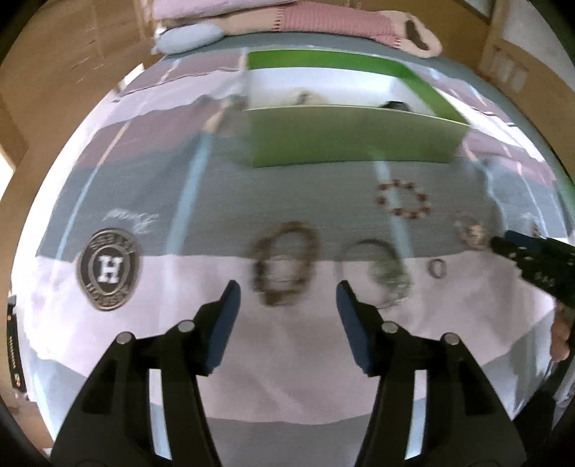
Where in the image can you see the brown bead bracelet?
(283, 262)

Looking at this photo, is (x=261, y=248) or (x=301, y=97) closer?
(x=261, y=248)

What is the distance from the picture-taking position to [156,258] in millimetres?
171

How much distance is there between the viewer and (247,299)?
0.16 metres

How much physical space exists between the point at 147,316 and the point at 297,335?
4.83 inches

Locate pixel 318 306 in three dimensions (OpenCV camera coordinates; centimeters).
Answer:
(2.3, 5.9, 15.7)

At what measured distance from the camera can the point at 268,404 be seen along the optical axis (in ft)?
0.39

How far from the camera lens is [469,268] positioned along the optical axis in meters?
0.17

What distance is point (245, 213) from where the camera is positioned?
196 millimetres

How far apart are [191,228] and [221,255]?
41 millimetres

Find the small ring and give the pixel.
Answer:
(438,268)

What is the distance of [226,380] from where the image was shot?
0.13m

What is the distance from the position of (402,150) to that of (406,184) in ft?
0.13

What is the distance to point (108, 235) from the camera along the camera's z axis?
16.5cm

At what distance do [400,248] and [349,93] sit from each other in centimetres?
27.4

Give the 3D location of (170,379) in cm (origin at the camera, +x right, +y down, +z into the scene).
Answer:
(-3.5, 4.5, 4.7)

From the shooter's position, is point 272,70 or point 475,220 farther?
point 272,70

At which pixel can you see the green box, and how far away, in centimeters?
(352, 138), 20.0 centimeters

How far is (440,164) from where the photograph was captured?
24.1cm

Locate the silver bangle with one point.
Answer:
(377, 269)

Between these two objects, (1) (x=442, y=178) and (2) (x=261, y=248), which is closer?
(2) (x=261, y=248)

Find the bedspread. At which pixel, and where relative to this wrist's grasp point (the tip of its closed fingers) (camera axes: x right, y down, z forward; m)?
[143, 179], offset (-0.168, -0.092, 0.084)
